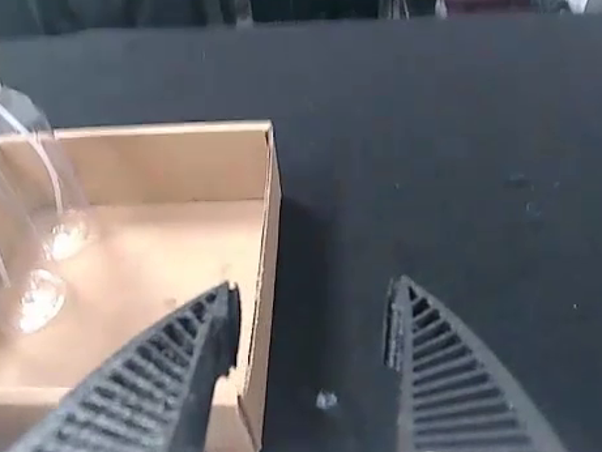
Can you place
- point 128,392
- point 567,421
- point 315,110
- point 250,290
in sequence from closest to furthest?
1. point 128,392
2. point 567,421
3. point 250,290
4. point 315,110

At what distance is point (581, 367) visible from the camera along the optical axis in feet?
0.795

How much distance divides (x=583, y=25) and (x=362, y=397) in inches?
11.12

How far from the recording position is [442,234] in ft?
0.946

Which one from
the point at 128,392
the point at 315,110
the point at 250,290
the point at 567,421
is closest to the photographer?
the point at 128,392

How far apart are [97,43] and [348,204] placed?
243 mm

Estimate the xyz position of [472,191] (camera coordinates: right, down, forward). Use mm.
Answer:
(87, -18, 303)

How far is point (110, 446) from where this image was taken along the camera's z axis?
0.086 meters

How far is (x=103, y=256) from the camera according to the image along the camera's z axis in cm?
30.0

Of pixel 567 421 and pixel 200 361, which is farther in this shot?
pixel 567 421

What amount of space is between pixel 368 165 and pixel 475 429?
0.241m

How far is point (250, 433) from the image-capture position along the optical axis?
0.216 m

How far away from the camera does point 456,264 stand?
27.7 centimetres

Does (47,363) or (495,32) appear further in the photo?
(495,32)

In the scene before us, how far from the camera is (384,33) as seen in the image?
39.9 cm

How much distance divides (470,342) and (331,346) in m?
0.155

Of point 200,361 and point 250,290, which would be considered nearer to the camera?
point 200,361

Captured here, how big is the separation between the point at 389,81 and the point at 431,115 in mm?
40

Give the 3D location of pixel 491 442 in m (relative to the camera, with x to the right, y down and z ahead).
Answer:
(0.027, 0.030, 0.087)

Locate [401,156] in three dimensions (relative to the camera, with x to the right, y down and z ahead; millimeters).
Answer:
(55, -38, 324)

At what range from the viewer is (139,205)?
0.320 metres

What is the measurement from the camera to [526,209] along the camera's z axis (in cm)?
29.3

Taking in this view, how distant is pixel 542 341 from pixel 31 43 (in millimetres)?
397
